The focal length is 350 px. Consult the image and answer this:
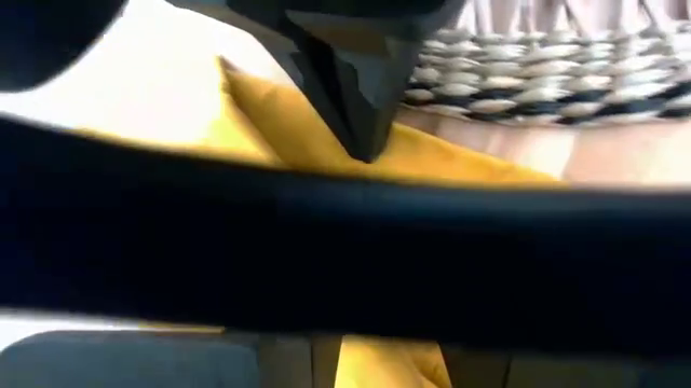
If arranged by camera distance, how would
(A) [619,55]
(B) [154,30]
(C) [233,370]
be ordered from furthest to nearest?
1. (B) [154,30]
2. (A) [619,55]
3. (C) [233,370]

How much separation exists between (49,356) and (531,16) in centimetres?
13.1

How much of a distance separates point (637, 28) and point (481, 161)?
54 mm

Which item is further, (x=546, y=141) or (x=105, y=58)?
(x=105, y=58)

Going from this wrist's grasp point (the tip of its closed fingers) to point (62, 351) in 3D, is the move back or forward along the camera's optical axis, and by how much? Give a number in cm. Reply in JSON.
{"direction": "back", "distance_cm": 7.6}

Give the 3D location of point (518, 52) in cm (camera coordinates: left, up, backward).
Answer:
(-5.2, 4.4, -10.6)

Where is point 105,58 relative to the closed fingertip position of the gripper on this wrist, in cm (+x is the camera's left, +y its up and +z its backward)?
(12.6, 8.5, -5.5)

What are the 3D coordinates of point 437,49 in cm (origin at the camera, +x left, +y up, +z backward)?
(-2.9, 4.8, -11.3)

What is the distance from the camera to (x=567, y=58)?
101 mm

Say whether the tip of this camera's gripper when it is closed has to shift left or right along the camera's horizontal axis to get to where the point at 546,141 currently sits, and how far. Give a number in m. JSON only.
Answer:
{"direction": "right", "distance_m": 0.051}

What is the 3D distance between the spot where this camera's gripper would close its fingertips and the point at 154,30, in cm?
14.1

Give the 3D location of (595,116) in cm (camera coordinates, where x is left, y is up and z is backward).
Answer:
(-7.2, 2.4, -10.1)

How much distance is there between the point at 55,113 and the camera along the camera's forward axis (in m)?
0.18

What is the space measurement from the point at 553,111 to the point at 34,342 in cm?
12.2

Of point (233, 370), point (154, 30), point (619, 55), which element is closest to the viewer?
point (233, 370)

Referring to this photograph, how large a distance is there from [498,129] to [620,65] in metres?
0.04

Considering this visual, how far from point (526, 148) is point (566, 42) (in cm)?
3.2

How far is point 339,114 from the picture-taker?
124 mm

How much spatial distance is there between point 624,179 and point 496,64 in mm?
51

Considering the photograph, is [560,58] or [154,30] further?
[154,30]

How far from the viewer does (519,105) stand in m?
0.11

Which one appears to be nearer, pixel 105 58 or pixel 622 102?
pixel 622 102

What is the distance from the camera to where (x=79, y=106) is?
172 mm

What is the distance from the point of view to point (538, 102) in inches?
4.12

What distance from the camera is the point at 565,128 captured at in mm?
105

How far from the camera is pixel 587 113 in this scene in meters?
0.10

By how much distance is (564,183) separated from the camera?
10.8 centimetres
